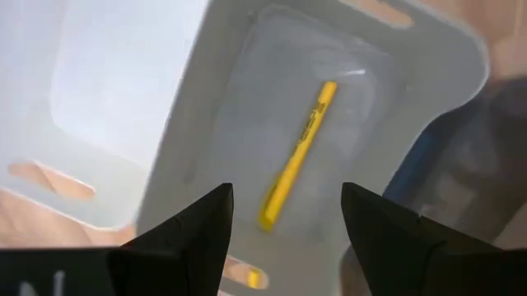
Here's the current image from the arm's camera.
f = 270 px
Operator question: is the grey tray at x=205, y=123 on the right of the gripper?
Nope.
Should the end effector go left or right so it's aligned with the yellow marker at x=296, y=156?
Right.
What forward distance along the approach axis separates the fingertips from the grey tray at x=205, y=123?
Approximately 10.4 cm.
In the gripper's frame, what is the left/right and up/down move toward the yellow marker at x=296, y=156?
Right: 1.5 cm, down: 2.4 cm.
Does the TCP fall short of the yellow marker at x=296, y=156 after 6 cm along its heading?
Yep.
